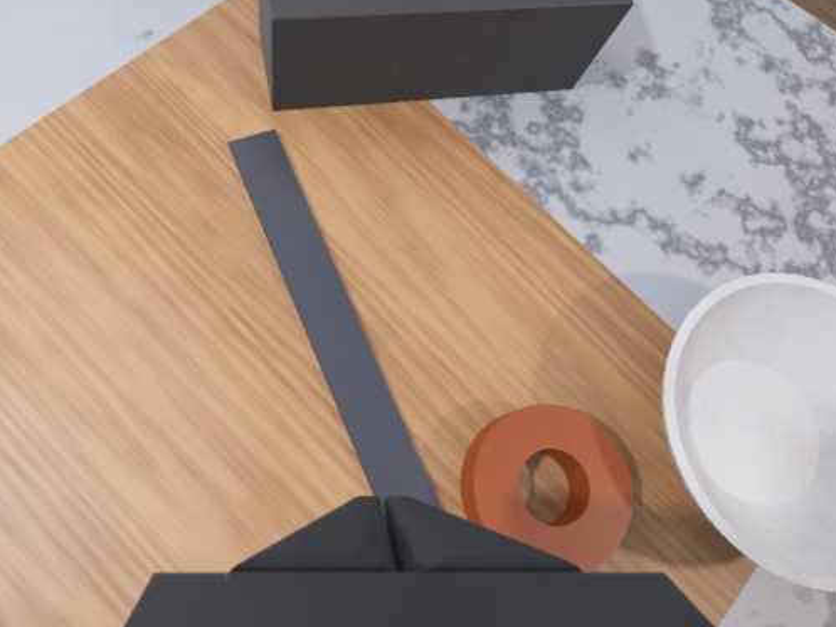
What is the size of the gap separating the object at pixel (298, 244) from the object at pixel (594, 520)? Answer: 10 mm.
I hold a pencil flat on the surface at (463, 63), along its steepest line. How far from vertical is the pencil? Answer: 0 deg.
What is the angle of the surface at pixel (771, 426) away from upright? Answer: 90 deg.
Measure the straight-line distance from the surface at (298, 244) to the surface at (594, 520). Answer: 178 mm.
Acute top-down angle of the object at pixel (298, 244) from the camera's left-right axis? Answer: 65 deg.
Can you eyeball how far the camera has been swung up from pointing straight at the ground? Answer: 22 deg.
